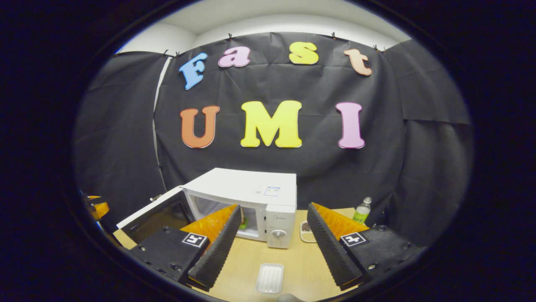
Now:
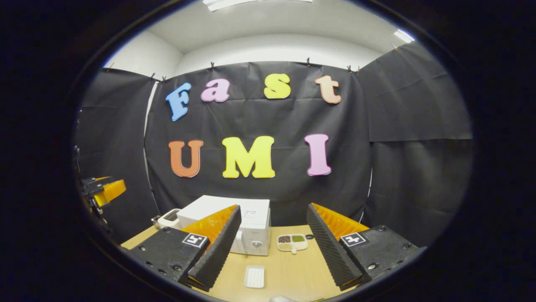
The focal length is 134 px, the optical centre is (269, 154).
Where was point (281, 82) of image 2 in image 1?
[308, 50]
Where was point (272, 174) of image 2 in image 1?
[298, 144]
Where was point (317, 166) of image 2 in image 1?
[349, 137]
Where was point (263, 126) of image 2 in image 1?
[289, 90]
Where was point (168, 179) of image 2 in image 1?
[177, 151]
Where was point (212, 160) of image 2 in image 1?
[229, 127]
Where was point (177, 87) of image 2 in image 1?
[192, 58]
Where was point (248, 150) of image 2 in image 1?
[271, 115]
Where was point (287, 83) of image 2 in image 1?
[314, 51]
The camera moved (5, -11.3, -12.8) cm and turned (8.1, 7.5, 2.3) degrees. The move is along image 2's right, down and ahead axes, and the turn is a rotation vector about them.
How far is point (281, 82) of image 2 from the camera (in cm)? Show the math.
Same point in image 1: (308, 50)
Lens distortion: too large to triangulate
Depth ≈ 88.7 cm
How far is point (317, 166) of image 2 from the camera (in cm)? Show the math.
Same point in image 1: (349, 137)
Lens distortion: too large to triangulate
Depth ≈ 89.3 cm
